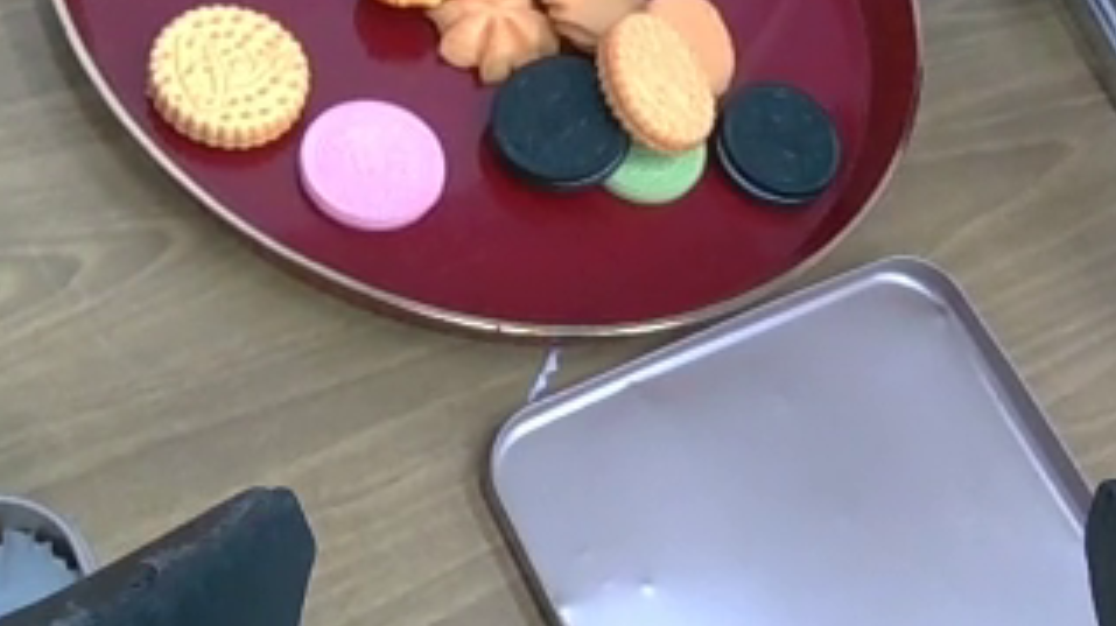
- the pink cookie at (372, 162) width (real): 1.8 in
- true distance the pink cookie at (372, 162) to the plain orange cookie at (662, 99): 3.7 in
- the plain orange cookie at (662, 99) camera distance: 17.2 in
